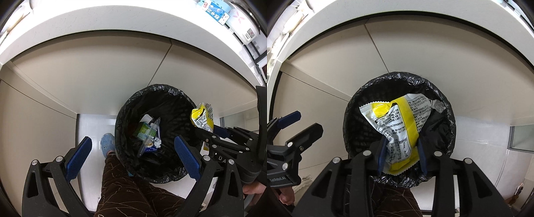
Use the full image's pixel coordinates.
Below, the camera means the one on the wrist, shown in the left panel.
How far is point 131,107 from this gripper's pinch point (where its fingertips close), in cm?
15.3

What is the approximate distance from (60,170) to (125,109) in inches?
8.31

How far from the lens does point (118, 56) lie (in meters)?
0.178

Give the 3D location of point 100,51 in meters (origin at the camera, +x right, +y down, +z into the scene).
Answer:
(-0.059, -0.106, 0.161)

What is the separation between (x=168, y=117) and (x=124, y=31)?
36.9cm

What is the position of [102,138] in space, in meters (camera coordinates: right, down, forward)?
(-0.241, 0.235, 0.798)

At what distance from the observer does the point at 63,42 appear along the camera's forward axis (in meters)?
0.117

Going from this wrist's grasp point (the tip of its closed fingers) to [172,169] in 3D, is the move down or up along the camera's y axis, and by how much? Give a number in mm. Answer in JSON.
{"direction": "down", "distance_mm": 143}

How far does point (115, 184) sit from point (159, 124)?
1.152 feet

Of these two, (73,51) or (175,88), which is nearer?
(73,51)

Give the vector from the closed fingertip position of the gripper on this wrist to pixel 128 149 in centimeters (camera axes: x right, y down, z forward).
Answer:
(-1.2, 8.2, 15.8)

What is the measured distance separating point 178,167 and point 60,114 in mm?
623

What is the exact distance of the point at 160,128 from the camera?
0.489 metres

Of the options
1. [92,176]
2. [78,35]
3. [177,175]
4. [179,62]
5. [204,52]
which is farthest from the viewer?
[92,176]

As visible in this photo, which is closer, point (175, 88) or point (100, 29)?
point (100, 29)

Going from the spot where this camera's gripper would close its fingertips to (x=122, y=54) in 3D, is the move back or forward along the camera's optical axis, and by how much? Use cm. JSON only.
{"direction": "forward", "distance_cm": 4.3}

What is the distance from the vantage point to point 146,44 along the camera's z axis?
0.485 ft

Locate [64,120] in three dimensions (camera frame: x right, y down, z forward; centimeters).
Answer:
(-42.4, 6.3, 53.6)

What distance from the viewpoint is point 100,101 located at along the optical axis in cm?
44.7

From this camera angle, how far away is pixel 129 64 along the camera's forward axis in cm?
20.2

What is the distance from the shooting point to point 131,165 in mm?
233

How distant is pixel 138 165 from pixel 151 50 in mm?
288

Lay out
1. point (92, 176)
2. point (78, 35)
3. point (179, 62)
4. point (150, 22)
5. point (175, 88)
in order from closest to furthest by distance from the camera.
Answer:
point (150, 22) → point (78, 35) → point (179, 62) → point (175, 88) → point (92, 176)

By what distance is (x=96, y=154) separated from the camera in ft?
2.570

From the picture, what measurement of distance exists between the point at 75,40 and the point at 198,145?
40.9cm

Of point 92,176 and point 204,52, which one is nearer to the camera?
point 204,52

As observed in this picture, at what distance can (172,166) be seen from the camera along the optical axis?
0.875 feet
